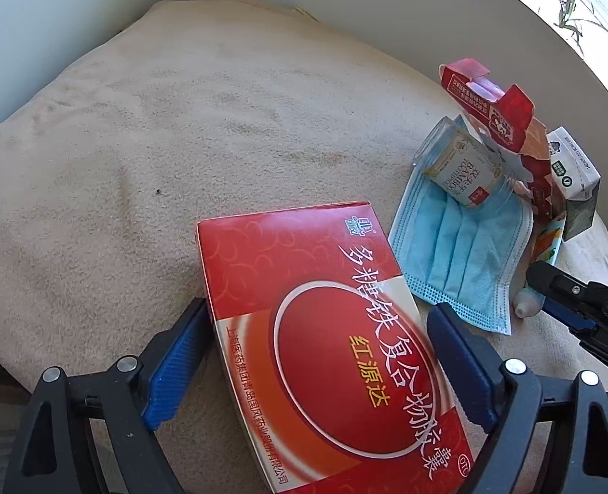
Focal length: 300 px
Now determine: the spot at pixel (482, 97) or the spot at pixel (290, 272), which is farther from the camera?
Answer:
spot at pixel (482, 97)
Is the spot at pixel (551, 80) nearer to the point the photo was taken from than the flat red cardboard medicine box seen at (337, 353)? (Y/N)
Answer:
N.
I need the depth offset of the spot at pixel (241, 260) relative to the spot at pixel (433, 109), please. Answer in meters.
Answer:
-0.158
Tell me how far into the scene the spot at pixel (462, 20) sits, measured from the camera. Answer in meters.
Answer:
0.262
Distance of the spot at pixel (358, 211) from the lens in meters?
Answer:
0.119
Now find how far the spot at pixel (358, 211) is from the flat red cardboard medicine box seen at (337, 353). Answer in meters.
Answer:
0.058
